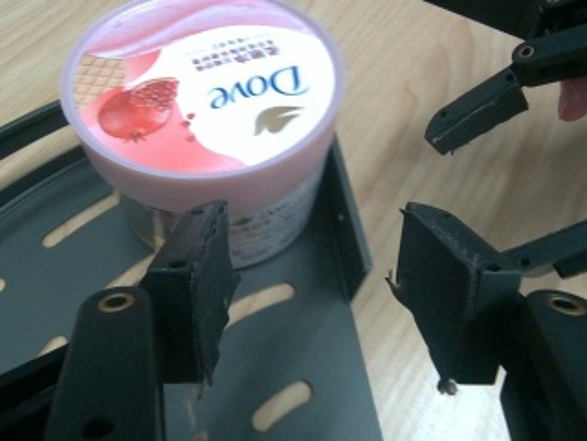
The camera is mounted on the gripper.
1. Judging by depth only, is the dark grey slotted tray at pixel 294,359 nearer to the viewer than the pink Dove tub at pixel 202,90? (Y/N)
N
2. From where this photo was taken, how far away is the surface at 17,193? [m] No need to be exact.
That's 0.18m.
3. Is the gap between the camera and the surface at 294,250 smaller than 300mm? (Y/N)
Y
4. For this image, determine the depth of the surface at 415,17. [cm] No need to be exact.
It's roughly 28cm from the lens.
